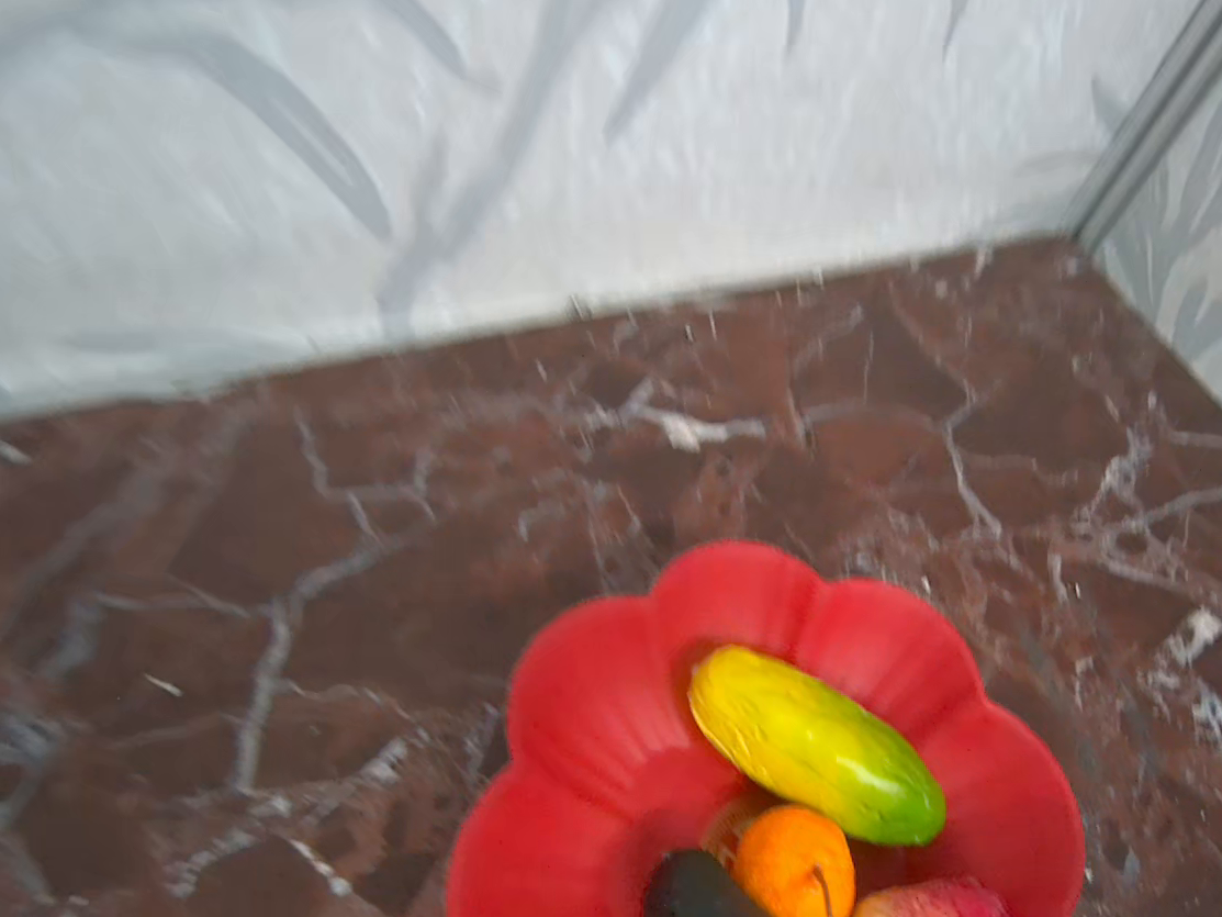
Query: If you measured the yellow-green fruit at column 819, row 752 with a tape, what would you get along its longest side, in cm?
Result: 12.4cm
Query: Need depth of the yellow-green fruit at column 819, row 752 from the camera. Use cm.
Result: 31.3cm
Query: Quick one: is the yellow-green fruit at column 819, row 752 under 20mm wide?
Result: No
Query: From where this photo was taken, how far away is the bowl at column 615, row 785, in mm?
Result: 326mm
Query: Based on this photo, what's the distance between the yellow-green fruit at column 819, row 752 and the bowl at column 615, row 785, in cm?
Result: 9.0cm
